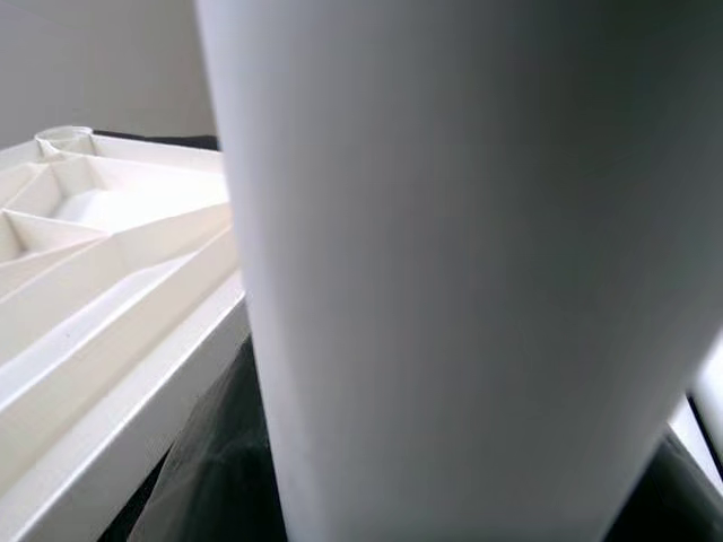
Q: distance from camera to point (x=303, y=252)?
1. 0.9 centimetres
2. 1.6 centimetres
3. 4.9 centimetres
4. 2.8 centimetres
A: 3. 4.9 centimetres
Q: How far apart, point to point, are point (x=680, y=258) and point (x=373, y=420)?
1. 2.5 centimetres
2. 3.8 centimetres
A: 2. 3.8 centimetres
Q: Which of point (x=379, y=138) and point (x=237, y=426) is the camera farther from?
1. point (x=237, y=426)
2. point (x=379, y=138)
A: 1. point (x=237, y=426)
